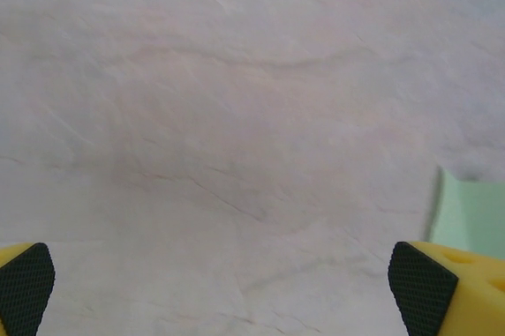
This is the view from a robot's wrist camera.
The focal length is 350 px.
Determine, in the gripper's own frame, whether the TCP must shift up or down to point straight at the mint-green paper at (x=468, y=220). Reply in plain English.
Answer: Move the gripper down.
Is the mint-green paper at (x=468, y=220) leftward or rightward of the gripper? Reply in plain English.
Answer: Right, that's it.
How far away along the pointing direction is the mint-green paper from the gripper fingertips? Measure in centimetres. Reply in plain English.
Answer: 17.7 cm ahead.
